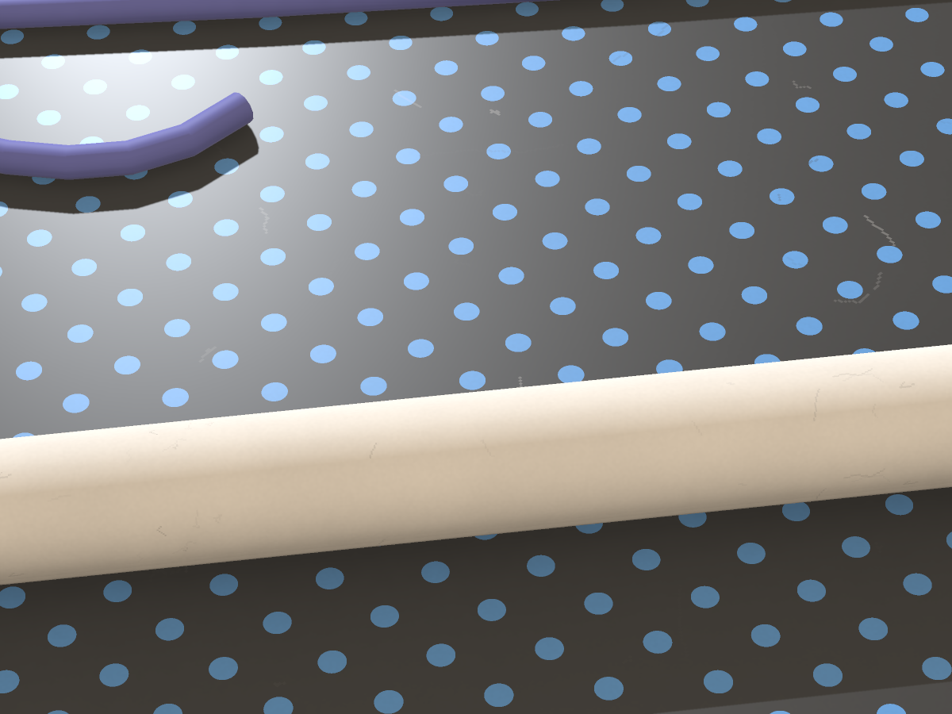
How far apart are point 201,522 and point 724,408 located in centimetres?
9.0

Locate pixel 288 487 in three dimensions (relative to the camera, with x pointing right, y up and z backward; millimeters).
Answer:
(-31, -22, -451)

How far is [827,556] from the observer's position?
466 millimetres

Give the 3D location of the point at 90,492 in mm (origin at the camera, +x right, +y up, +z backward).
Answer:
(-64, -22, -449)

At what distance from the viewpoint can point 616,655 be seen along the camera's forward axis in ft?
1.482

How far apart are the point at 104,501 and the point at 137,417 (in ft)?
0.152

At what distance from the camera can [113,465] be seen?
45.0cm

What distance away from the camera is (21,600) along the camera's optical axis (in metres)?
0.463

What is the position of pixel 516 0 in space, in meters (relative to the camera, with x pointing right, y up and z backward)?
(0.009, 0.076, -0.574)

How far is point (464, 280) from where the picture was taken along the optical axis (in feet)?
1.695

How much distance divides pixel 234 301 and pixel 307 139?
1.91 inches

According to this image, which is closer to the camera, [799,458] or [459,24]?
[799,458]

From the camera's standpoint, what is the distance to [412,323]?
0.509 m

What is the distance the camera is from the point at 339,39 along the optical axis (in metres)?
0.570

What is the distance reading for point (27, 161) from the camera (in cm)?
53.6

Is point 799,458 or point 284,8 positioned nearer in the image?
point 799,458

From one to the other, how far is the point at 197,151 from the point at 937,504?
16.7 centimetres

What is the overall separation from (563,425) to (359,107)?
0.123 m

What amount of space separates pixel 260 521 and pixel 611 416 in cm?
6.2

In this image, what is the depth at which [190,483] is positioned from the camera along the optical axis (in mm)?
450
